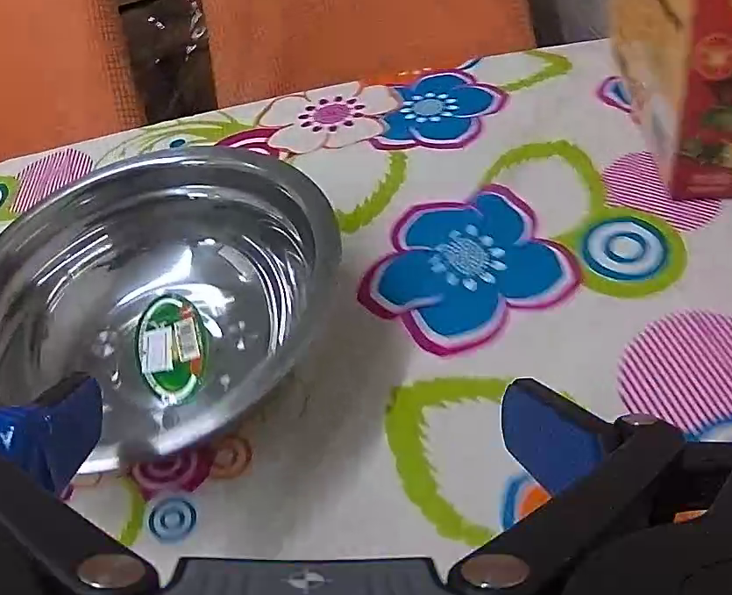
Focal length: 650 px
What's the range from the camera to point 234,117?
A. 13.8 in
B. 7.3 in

A

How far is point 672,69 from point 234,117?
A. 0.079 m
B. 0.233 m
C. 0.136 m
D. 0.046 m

B

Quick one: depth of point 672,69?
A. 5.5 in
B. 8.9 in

B

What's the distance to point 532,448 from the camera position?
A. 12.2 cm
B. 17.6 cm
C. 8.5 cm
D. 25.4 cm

A

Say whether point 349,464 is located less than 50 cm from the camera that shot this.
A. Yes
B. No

A

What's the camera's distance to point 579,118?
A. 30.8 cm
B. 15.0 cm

A

